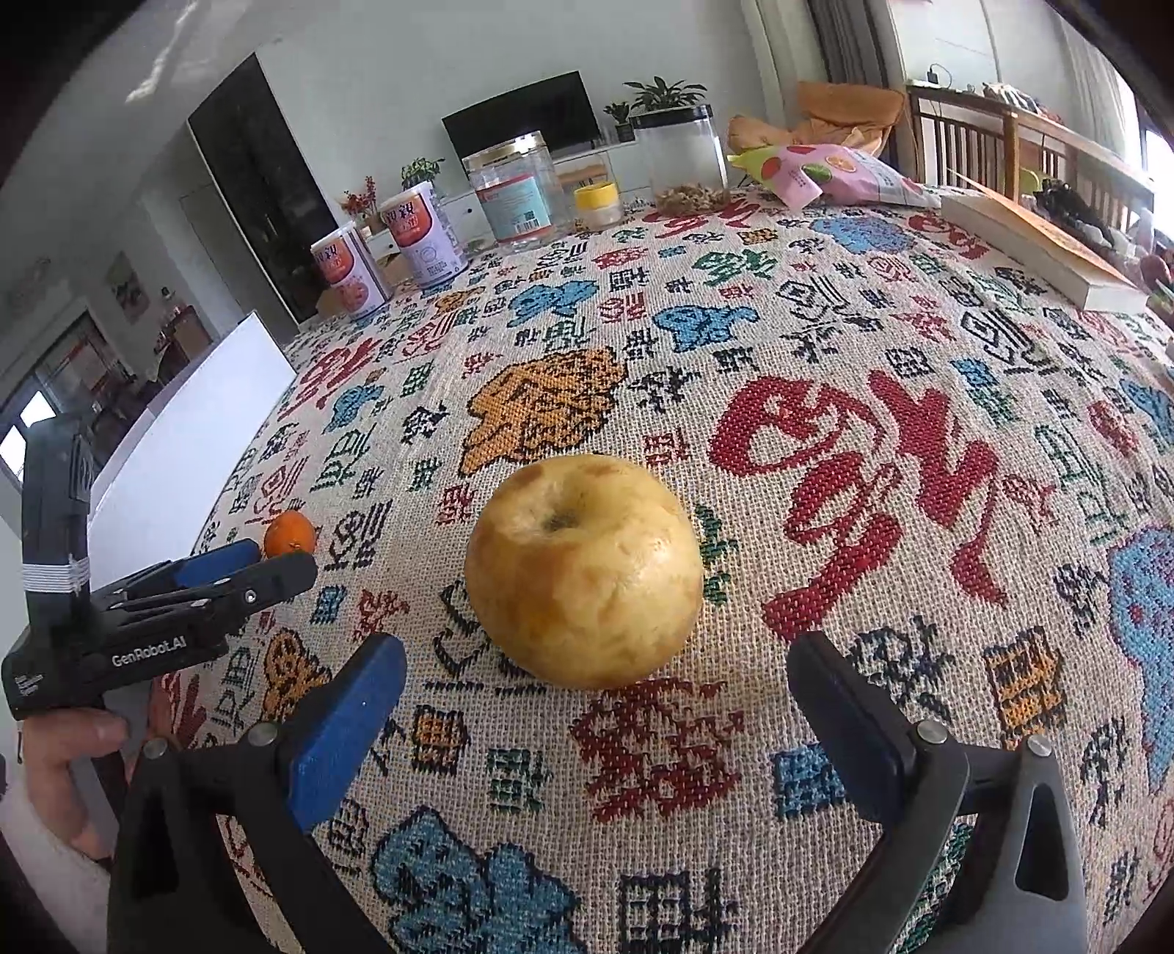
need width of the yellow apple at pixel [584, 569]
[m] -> That'd be about 0.059 metres.
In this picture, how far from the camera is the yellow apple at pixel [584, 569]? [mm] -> Maybe 93 millimetres.
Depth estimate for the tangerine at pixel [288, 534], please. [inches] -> 7.6 inches or so.
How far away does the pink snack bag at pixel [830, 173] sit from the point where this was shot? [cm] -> It's about 29.3 centimetres away.
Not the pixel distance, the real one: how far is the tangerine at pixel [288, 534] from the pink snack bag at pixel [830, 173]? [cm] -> About 50.6 centimetres apart.
